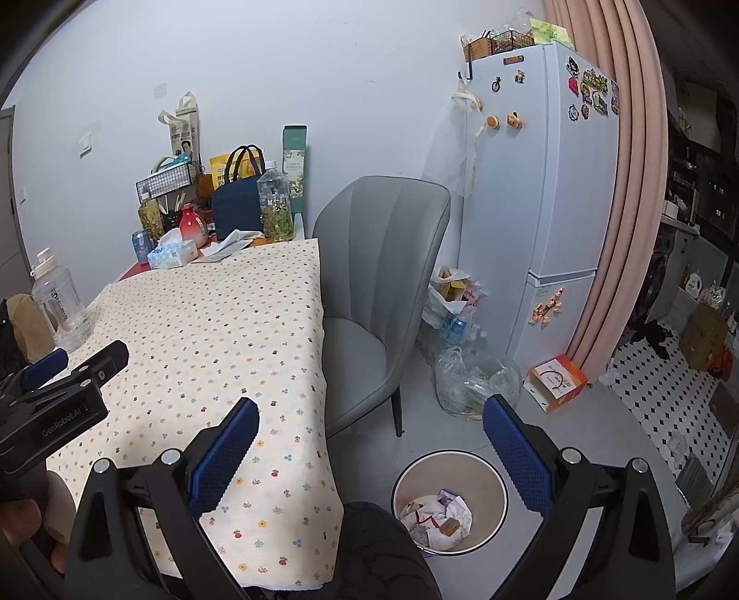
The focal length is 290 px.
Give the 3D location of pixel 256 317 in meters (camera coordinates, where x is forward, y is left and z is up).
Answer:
(0.441, 0.186, -0.001)

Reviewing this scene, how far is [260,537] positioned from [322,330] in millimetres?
332

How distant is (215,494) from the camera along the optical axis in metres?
0.066

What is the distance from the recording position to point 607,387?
1108mm

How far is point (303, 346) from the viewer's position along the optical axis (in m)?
0.382

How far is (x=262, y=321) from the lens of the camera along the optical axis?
43.2 centimetres

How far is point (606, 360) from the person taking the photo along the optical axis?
0.993m

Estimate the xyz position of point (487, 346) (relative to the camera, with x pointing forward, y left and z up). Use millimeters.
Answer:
(1226, -542, -137)

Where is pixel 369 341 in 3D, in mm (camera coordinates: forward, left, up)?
(852, 0, -75)

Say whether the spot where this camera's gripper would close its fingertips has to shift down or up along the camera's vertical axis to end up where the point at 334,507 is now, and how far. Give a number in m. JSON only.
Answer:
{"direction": "down", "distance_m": 0.155}

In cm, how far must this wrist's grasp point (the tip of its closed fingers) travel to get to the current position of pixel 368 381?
60.5

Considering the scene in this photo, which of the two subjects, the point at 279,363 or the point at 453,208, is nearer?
the point at 279,363

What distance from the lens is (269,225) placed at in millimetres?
723

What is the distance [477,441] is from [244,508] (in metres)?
1.019

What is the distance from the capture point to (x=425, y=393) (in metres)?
1.223

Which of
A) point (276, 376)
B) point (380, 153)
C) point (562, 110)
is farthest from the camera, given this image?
point (380, 153)

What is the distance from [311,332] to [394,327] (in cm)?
33.7

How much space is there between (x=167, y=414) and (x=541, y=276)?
107.5 centimetres

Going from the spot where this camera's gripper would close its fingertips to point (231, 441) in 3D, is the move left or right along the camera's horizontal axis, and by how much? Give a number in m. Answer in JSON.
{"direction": "left", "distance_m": 0.048}

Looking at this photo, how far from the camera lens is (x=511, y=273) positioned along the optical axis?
1001mm

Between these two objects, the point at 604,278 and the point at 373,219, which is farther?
the point at 604,278

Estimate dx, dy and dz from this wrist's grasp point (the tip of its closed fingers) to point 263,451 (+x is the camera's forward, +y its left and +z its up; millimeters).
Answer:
(117, 106, -97)

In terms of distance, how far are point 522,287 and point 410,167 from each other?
68.6cm

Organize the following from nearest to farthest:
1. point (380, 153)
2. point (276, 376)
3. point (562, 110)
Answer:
point (276, 376), point (562, 110), point (380, 153)

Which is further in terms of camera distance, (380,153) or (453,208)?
(453,208)

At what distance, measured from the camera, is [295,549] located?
0.547 ft

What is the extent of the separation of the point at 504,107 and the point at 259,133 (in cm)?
94.1
